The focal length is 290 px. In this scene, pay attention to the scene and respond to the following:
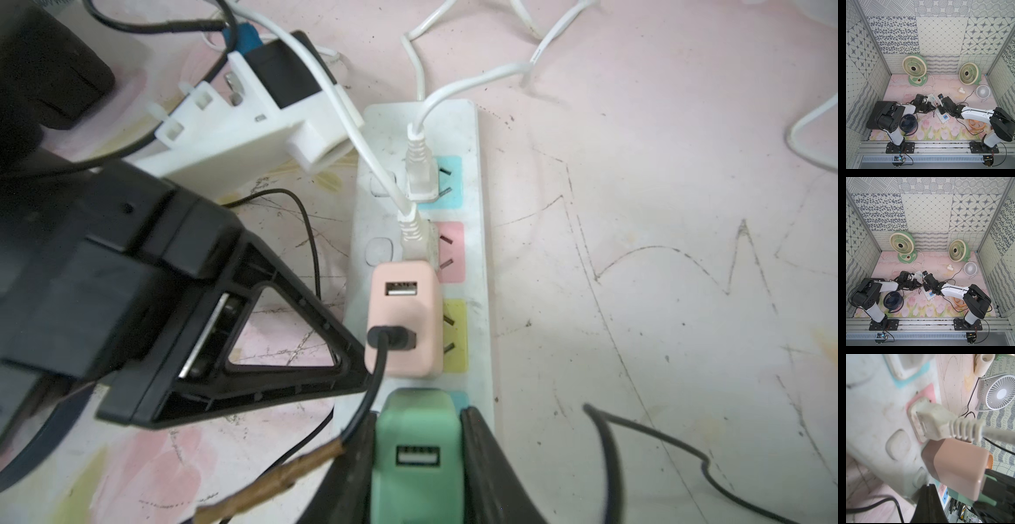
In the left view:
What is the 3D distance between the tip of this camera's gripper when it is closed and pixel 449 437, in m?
0.02

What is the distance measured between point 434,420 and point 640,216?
0.20 meters

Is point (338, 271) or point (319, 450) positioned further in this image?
point (338, 271)

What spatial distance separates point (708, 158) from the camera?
8.02 inches

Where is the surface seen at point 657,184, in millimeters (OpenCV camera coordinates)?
(167, -48, 201)

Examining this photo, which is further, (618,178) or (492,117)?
(492,117)

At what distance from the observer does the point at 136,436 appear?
17.8 cm

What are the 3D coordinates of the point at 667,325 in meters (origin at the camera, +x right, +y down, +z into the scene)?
(0.150, 0.037, 0.174)

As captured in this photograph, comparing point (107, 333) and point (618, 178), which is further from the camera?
point (618, 178)

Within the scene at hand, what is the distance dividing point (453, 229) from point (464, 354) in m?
0.06

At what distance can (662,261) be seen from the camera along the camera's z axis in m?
0.18

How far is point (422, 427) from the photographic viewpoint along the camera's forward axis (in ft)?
0.27

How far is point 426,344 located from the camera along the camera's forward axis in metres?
0.11

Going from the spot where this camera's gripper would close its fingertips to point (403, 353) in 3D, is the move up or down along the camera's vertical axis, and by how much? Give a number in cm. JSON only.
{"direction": "up", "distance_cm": 1.9}

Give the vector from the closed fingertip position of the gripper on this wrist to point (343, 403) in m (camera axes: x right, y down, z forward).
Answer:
(-0.038, 0.020, 0.057)

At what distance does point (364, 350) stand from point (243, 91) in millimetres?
119

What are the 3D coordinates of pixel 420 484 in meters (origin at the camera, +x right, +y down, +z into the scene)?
(0.002, 0.057, 0.079)

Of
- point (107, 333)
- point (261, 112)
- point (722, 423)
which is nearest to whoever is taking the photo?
point (107, 333)

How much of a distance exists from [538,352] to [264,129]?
0.578 feet

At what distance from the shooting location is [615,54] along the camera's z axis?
23.9cm

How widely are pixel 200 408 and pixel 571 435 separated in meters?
0.17

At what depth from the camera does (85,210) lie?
3.16 inches

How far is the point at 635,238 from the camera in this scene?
0.627 ft

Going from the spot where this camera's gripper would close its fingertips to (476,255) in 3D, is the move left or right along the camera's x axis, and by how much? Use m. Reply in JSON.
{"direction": "right", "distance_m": 0.034}

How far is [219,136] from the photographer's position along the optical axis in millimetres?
108

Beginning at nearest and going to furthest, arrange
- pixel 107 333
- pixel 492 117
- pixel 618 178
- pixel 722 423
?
pixel 107 333
pixel 722 423
pixel 618 178
pixel 492 117

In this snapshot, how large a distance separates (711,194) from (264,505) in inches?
12.97
